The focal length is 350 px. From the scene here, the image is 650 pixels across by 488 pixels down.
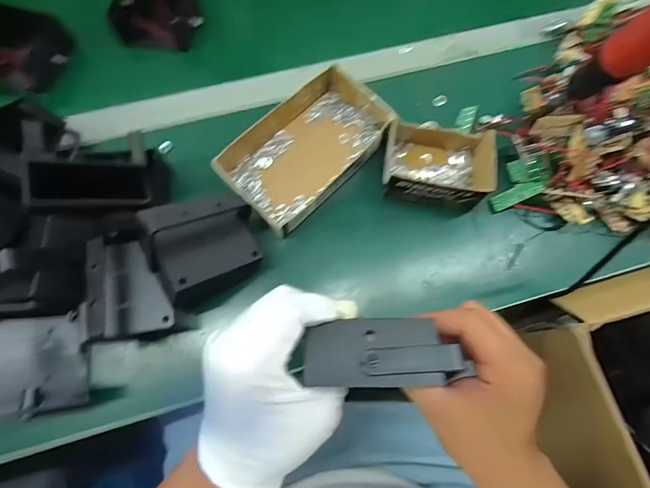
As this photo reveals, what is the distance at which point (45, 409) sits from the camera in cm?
29.1

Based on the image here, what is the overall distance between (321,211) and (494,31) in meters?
0.343

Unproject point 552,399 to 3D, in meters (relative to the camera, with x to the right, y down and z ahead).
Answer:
(0.247, 0.169, 0.384)

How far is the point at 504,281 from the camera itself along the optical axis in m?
0.366

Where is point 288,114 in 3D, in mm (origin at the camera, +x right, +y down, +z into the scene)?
(-42, -148, 404)

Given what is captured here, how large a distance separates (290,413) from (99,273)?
20.5cm

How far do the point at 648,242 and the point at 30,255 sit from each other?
60.3 cm

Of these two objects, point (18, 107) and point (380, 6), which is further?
point (380, 6)

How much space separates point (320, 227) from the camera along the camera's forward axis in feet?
1.249

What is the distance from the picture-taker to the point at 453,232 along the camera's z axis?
37.6 cm

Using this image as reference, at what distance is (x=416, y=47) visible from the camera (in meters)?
0.441

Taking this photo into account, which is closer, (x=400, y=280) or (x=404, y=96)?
(x=400, y=280)

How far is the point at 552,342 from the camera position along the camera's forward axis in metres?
0.379

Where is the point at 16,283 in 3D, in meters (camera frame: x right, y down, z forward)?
(-0.264, 0.034, 0.303)

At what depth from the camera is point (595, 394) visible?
0.341m

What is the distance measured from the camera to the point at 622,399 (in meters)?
0.426

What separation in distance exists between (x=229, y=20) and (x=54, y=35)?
306 millimetres

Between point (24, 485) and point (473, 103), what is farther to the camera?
point (24, 485)

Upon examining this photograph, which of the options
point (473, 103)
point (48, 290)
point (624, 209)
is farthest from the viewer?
point (473, 103)

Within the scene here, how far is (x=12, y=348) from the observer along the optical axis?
324mm

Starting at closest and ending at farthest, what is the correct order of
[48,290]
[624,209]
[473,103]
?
[48,290] < [624,209] < [473,103]

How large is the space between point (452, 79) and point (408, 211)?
0.181m

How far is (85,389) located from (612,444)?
0.493 meters
